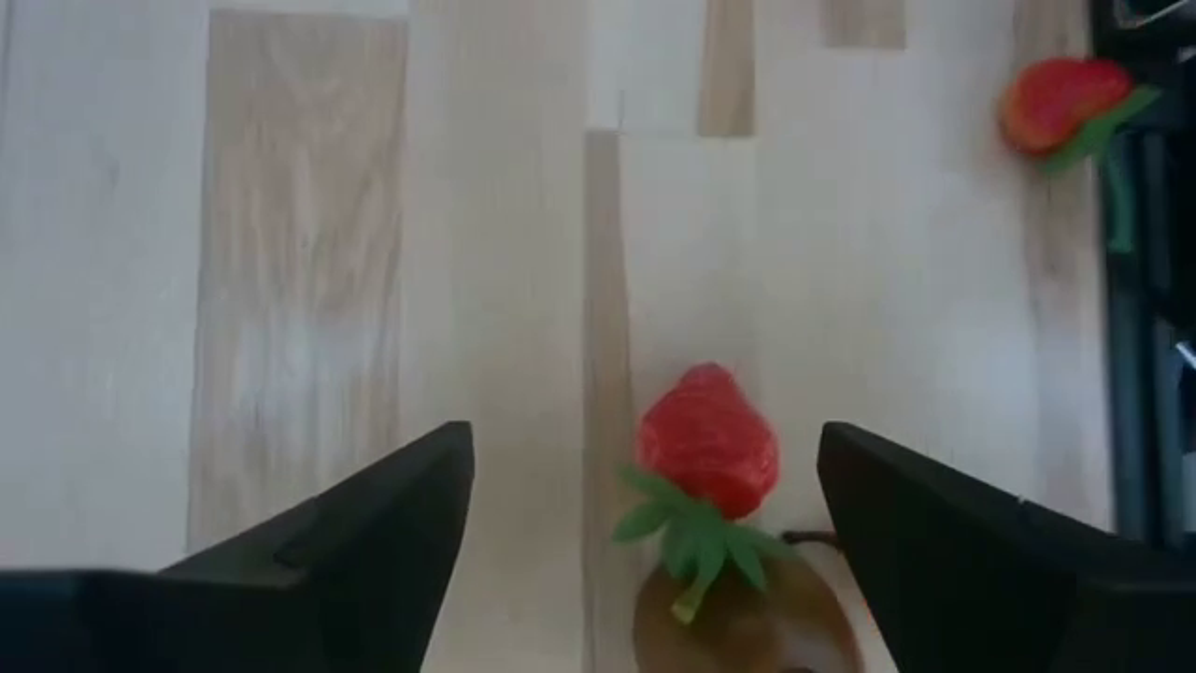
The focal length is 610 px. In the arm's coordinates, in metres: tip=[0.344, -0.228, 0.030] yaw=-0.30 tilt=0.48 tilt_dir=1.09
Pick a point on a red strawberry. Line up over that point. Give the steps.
Red strawberry: at (709, 443)
Spot straight below the gripper: (641, 443)
Offset right in the image ≈ 0.013 m
Offset up in the image ≈ 0.000 m
Image right, in the arm's axes = (cos(yaw), sin(yaw)) = (cos(-0.30), sin(-0.30)) = (0.955, -0.296)
Image up, in the arm's axes = (-sin(yaw), cos(yaw)) = (0.296, 0.955)
Move = offset right * image right + offset up * image up = 0.013 * (0.955, -0.296) + 0.000 * (0.296, 0.955) = (0.012, -0.004) m
Goal = tip + move = (0.344, -0.228) + (0.012, -0.004) = (0.356, -0.232) m
Distance to move = sqrt(0.012^2 + (-0.004)^2) = 0.013 m
Lined up already (within 0.02 m)? 0.013 < 0.02, so yes
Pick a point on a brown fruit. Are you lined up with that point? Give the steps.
Brown fruit: at (746, 627)
Spot straight below the gripper: (641, 443)
Offset right in the image ≈ 0.019 m
Offset up in the image ≈ -0.036 m
Image right, in the arm's axes = (cos(yaw), sin(yaw)) = (cos(-0.30), sin(-0.30)) = (0.955, -0.296)
Image up, in the arm's axes = (-sin(yaw), cos(yaw)) = (0.296, 0.955)
Move = offset right * image right + offset up * image up = 0.019 * (0.955, -0.296) + (-0.036) * (0.296, 0.955) = (0.007, -0.040) m
Goal = tip + move = (0.344, -0.228) + (0.007, -0.040) = (0.351, -0.268) m
Distance to move = sqrt(0.007^2 + (-0.040)^2) = 0.041 m
Lined up (within 0.02 m)? 0.041 >= 0.02, so no
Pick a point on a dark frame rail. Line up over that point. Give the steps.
Dark frame rail: at (1144, 281)
Spot straight below the gripper: (641, 443)
Offset right in the image ≈ 0.143 m
Offset up in the image ≈ 0.042 m
Image right, in the arm's axes = (cos(yaw), sin(yaw)) = (cos(-0.30), sin(-0.30)) = (0.955, -0.296)
Image up, in the arm's axes = (-sin(yaw), cos(yaw)) = (0.296, 0.955)
Move = offset right * image right + offset up * image up = 0.143 * (0.955, -0.296) + 0.042 * (0.296, 0.955) = (0.149, -0.002) m
Goal = tip + move = (0.344, -0.228) + (0.149, -0.002) = (0.493, -0.230) m
Distance to move = sqrt(0.149^2 + (-0.002)^2) = 0.149 m
Lined up already (within 0.02 m)? 0.149 >= 0.02, so no
